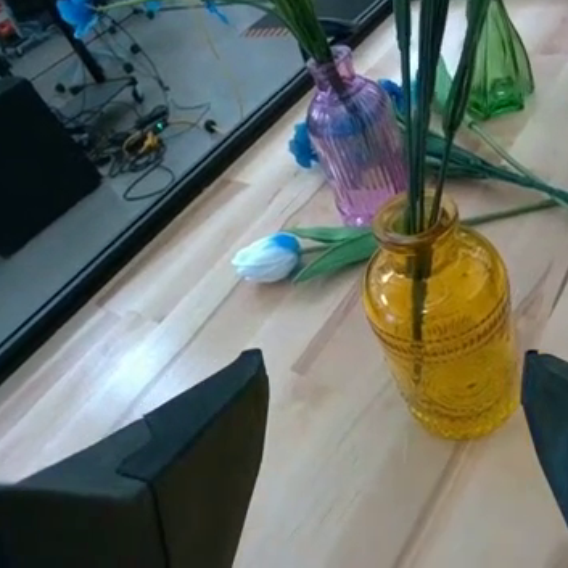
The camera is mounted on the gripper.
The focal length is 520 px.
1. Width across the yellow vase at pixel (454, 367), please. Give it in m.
0.058 meters
